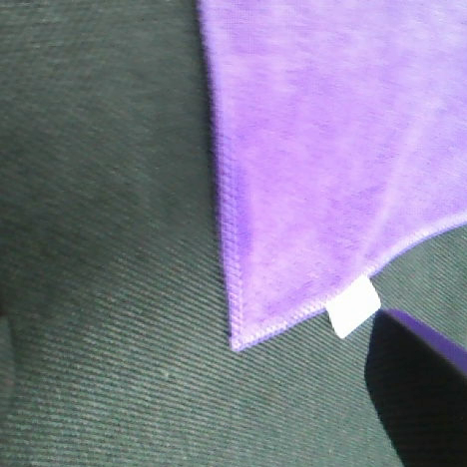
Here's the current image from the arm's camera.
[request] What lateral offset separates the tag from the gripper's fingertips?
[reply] Right by 0.067 m
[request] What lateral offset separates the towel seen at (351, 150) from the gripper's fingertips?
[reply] Right by 0.062 m
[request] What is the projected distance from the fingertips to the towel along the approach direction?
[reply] 0.079 m
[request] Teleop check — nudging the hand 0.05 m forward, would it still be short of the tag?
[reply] Yes
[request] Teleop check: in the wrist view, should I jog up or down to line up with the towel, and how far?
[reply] Up by 0.031 m
